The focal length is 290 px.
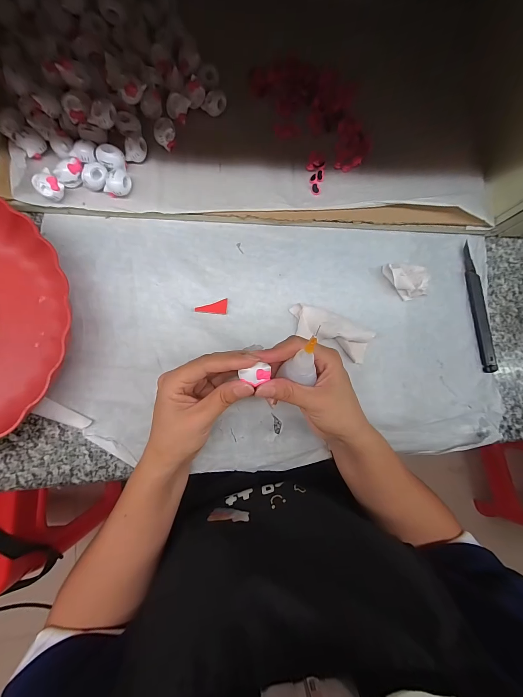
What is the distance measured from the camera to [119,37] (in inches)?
11.75

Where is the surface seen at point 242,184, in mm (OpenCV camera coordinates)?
(-21, -178, 312)

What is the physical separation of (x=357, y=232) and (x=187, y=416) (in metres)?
0.29

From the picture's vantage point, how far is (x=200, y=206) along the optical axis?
0.991 ft

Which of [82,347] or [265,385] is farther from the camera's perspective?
[82,347]

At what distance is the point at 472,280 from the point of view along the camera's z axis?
0.35 metres

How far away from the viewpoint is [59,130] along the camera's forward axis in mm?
279

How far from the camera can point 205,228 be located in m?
0.32

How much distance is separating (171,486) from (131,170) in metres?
0.32

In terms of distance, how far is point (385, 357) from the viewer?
325 millimetres

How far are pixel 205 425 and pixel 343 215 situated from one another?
0.27 metres

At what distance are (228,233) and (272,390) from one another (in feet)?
0.64

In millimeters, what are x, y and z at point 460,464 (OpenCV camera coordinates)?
(816, 475, 1177)

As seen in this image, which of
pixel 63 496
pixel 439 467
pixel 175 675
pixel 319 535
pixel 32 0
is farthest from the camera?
pixel 439 467

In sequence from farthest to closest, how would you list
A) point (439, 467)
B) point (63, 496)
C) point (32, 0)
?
point (439, 467)
point (63, 496)
point (32, 0)

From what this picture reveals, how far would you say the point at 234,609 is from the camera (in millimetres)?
194

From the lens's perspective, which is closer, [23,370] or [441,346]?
[23,370]

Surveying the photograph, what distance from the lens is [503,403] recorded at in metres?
0.35

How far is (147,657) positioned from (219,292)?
290mm

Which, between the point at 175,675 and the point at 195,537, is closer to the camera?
the point at 175,675

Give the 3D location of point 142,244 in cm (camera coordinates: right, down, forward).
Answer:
(-12.7, -11.2, 30.8)

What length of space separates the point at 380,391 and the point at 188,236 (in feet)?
0.90

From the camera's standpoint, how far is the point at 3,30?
0.28m
